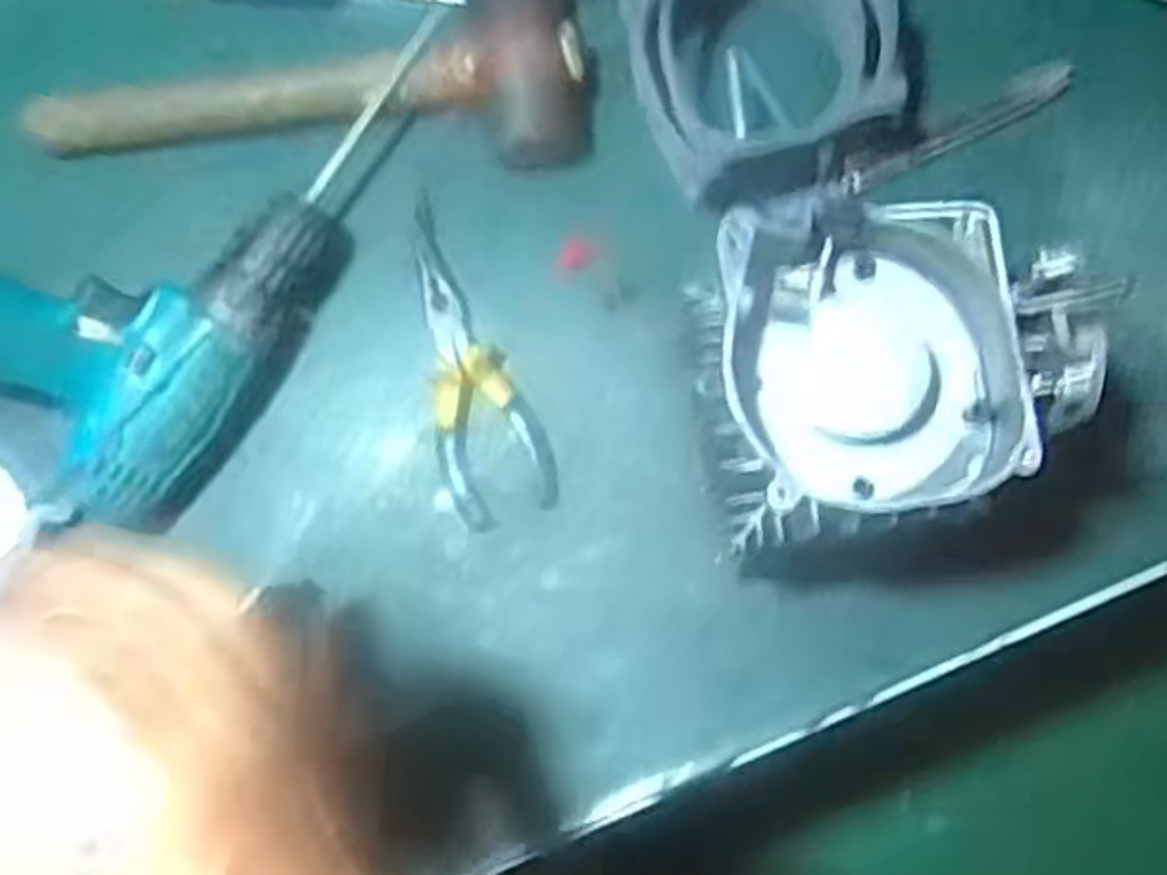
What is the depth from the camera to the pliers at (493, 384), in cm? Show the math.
Edge pixels: (422, 193), (480, 532)
Real span across the line of sight ≈ 18.1 cm
Span in the image = √((480 − 422)² + (532 − 193)²) = 344 px
Focal length ≈ 1190 px
Distance = focal length × real span ÷ span in the image = 1190 × 18.1 ÷ 344 = 62.6 cm
